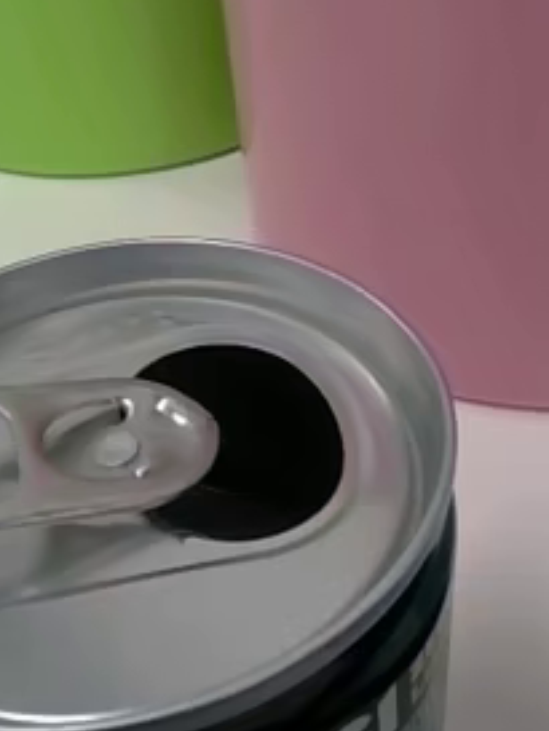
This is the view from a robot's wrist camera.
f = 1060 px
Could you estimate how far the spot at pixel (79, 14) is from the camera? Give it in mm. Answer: 289 millimeters or so.
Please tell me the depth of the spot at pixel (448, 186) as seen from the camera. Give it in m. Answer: I'd estimate 0.20 meters.
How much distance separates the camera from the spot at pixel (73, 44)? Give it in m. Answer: It's about 0.30 meters away.
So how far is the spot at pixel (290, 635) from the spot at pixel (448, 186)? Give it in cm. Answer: Looks like 14 centimeters.
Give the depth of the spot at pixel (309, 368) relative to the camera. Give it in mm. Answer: Estimated at 90 millimeters.
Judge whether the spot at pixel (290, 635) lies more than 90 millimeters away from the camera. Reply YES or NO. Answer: NO
